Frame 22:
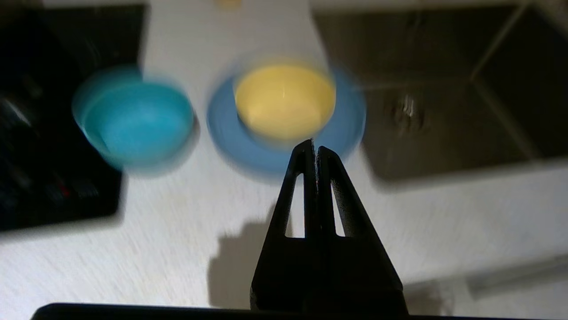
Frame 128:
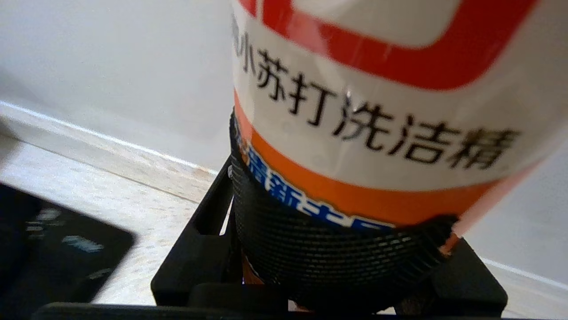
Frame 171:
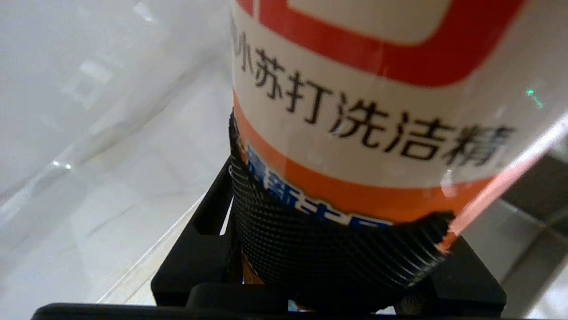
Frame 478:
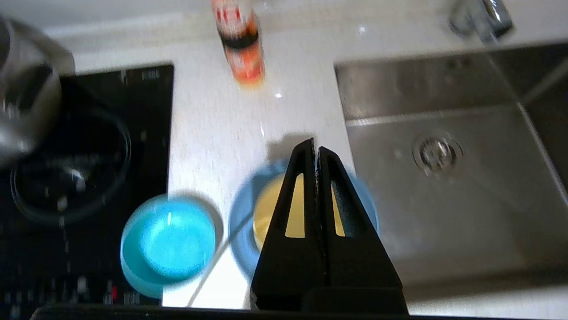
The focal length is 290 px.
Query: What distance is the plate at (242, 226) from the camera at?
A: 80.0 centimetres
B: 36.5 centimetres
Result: B: 36.5 centimetres
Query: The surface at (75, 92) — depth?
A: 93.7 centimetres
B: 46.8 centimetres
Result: B: 46.8 centimetres
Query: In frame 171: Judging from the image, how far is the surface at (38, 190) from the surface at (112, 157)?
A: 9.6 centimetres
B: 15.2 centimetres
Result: A: 9.6 centimetres
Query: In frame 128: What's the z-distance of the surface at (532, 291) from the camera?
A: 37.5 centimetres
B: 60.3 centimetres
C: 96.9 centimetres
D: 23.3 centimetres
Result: D: 23.3 centimetres
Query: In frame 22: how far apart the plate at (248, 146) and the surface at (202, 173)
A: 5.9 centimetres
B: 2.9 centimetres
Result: A: 5.9 centimetres
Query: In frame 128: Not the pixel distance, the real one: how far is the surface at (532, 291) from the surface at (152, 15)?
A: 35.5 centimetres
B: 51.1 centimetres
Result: A: 35.5 centimetres
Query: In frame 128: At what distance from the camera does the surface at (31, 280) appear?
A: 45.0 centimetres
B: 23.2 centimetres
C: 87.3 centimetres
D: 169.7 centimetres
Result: B: 23.2 centimetres
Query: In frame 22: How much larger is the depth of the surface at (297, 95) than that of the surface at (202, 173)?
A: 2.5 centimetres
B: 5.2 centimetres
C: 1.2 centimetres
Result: B: 5.2 centimetres
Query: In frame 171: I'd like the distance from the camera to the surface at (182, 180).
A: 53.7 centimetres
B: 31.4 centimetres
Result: A: 53.7 centimetres
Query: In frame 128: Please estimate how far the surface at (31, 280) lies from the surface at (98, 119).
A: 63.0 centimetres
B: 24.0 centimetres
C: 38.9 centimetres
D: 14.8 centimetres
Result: D: 14.8 centimetres
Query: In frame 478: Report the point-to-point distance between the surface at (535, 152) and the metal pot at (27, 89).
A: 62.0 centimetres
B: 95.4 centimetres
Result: B: 95.4 centimetres
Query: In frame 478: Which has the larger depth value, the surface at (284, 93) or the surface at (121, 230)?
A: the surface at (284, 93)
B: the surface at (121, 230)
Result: A: the surface at (284, 93)
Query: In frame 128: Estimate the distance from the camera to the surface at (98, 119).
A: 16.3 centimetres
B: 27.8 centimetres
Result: B: 27.8 centimetres
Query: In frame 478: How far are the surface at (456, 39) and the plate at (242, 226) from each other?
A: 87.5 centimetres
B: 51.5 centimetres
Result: B: 51.5 centimetres
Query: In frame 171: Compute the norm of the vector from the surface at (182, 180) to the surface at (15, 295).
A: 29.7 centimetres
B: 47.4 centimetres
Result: A: 29.7 centimetres
